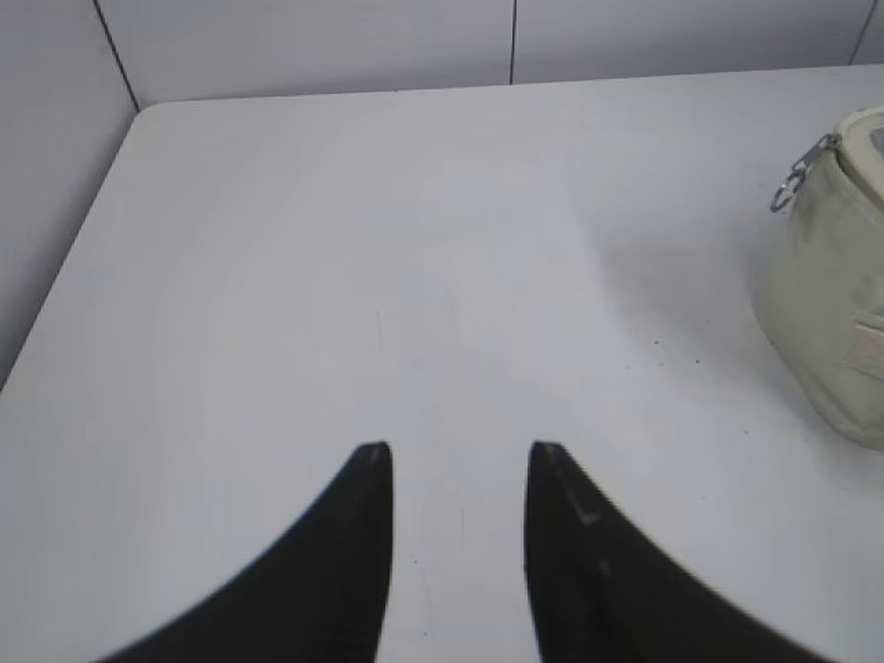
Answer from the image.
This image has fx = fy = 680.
The zipper lies ahead of the gripper tips, along the gripper axis, by 29.1 cm.
The remaining forward travel before the fingers are even with the bag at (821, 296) is 27.4 cm.
The planar move that aligns the end effector with the zipper is 21.1 cm to the right and 2.6 cm up.
The gap from the gripper tips to the lid is around 35.6 cm.
